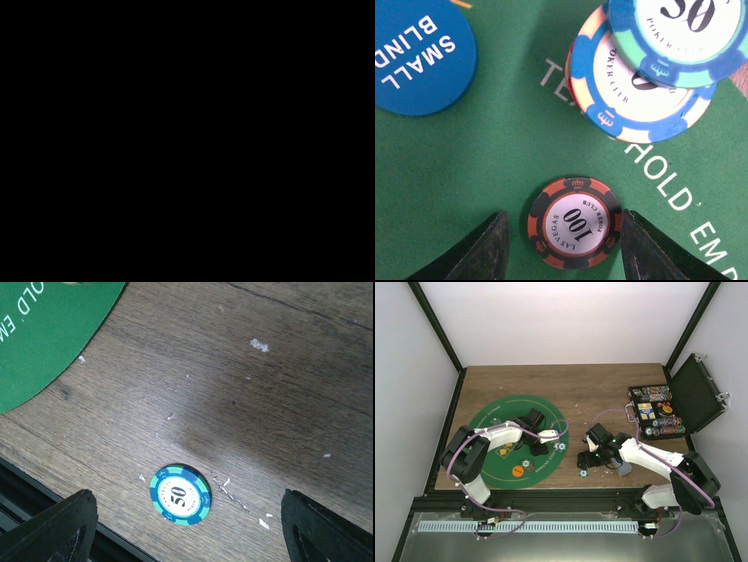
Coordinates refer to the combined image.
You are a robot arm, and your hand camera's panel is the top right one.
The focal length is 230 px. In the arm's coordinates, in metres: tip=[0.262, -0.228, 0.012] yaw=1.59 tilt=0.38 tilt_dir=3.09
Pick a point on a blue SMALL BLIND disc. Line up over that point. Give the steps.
Blue SMALL BLIND disc: pixel (419, 52)
Spot straight below the gripper: (565, 225)
Gap right in the image ≈ -0.055 m
Gap up in the image ≈ 0.070 m
Image right, in the arm's axes = (cos(yaw), sin(yaw)) = (cos(1.59), sin(1.59)) = (-0.019, 1.000)
Image up, in the arm's axes = (-sin(yaw), cos(yaw)) = (-1.000, -0.019)
Move = gap right * image right + gap up * image up = -0.055 * (-0.019, 1.000) + 0.070 * (-1.000, -0.019) = (-0.069, -0.056) m
New position = tip + move = (0.262, -0.228) + (-0.069, -0.056) = (0.193, -0.284) m
Length of the move = sqrt((-0.069)^2 + (-0.056)^2) = 0.089 m
Lined up to begin with (within 0.02 m)? 0.089 >= 0.02, so no
